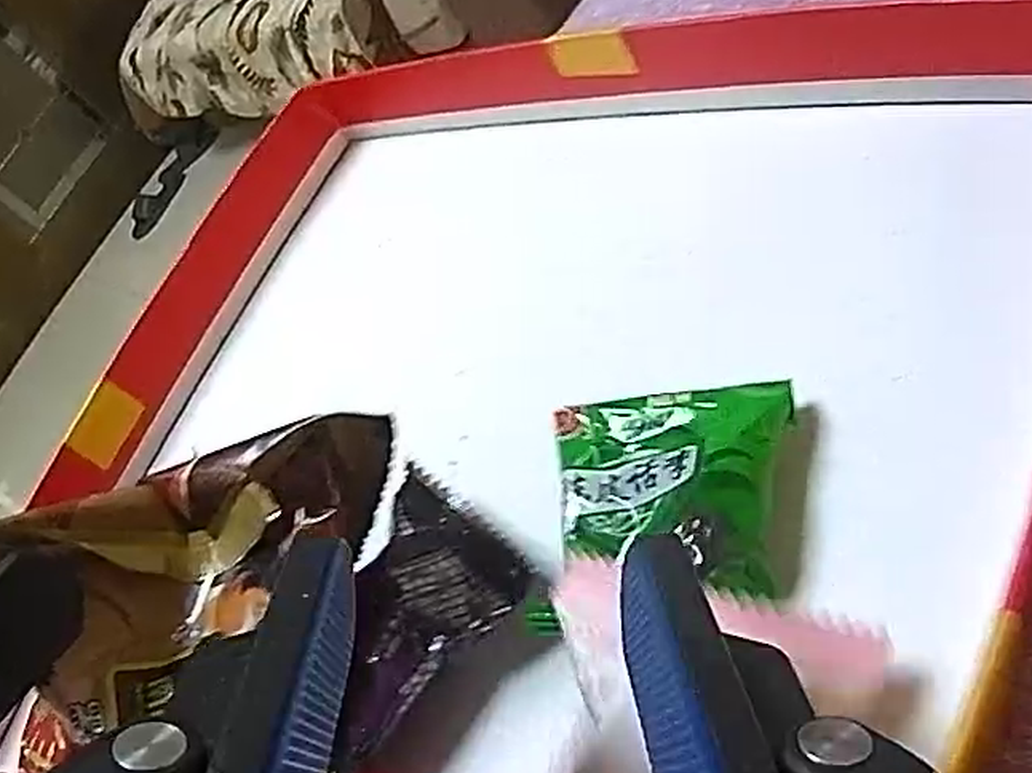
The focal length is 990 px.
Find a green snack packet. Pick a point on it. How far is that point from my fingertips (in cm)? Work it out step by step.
Where the fingertips would meet: pixel (483, 577), depth ≈ 12.9 cm
Green snack packet: pixel (674, 486), depth ≈ 16.1 cm
Ahead = object depth − fingertip depth = 16.1 − 12.9 = 3.2 cm
Right of the fingertips ≈ 3.2 cm
Down from the fingertips ≈ -0.6 cm
Total distance = √(ahead² + right² + down²) = √(3.2² + 3.2² + (-0.6)²) = 4.6 cm
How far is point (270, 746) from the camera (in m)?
0.077
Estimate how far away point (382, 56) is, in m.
1.633
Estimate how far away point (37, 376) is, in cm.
264.7
